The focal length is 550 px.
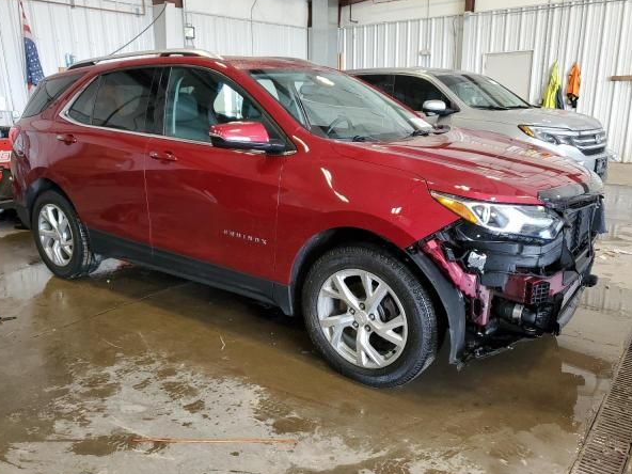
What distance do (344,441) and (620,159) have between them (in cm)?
1104

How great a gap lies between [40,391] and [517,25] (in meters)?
11.9

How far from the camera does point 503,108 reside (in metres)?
6.97

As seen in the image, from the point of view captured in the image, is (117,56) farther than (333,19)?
No

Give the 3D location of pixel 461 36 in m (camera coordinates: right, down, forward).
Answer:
(3.33, -4.57, 12.57)

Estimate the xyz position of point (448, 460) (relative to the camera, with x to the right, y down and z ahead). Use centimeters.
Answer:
(53, 90, 223)

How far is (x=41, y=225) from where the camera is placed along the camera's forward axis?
14.0 feet

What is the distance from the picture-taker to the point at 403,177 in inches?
95.7

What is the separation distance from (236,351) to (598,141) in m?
5.29

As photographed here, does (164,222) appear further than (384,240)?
Yes

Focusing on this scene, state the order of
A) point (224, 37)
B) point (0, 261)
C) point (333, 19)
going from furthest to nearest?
point (333, 19) → point (224, 37) → point (0, 261)

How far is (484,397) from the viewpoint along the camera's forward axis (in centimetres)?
269

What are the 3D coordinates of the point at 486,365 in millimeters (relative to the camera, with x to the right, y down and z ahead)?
(919, 694, 2997)

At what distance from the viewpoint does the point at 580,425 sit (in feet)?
8.13

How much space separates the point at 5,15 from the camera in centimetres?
914

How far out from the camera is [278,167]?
2775 millimetres

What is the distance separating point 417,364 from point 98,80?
2.85 metres

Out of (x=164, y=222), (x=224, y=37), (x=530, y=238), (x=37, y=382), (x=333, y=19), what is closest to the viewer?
(x=530, y=238)

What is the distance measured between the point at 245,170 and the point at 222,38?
10522 mm

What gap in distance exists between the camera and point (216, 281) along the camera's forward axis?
3226 mm

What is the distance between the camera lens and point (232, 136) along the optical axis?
8.74ft

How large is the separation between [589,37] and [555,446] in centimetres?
1086

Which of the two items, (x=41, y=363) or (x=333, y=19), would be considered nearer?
(x=41, y=363)
